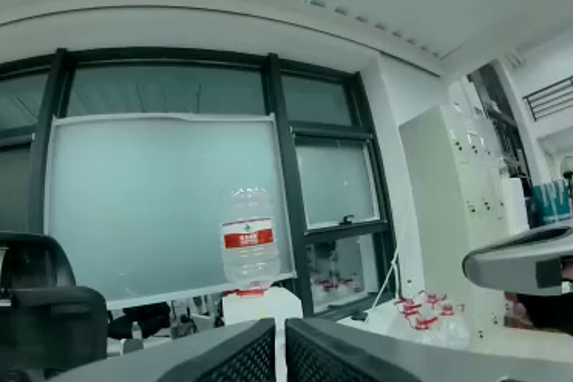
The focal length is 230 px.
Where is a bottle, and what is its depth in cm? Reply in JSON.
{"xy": [250, 257], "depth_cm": 86.7}
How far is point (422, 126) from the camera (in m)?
1.53
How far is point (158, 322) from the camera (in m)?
1.68
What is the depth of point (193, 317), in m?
1.48
